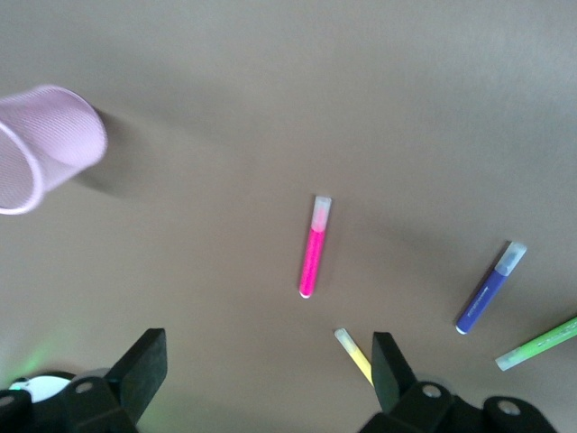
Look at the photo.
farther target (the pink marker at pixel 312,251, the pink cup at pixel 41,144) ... The pink marker
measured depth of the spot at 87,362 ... 55.5 centimetres
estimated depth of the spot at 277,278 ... 42.3 centimetres
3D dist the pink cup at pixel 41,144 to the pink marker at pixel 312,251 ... 26.4 centimetres
